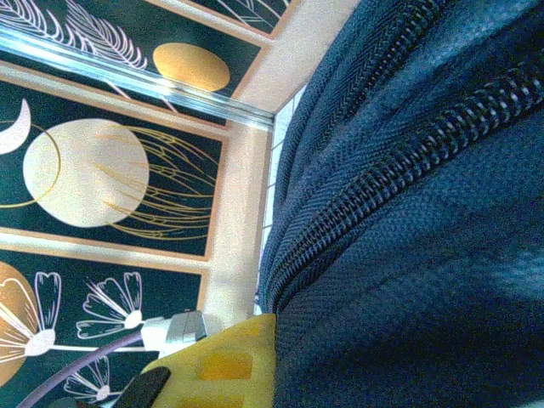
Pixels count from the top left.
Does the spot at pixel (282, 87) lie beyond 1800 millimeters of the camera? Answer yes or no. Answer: no
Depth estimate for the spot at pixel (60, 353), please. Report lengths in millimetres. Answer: 659 millimeters
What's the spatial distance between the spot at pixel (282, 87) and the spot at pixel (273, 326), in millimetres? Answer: 798 millimeters
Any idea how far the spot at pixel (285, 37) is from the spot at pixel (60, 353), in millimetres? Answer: 767 millimeters
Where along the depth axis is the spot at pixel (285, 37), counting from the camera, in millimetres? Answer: 660 millimeters
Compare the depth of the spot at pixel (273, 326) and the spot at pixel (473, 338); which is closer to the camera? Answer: the spot at pixel (473, 338)
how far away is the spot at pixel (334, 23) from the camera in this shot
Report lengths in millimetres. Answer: 606 millimeters
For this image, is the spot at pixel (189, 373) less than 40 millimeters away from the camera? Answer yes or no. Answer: no
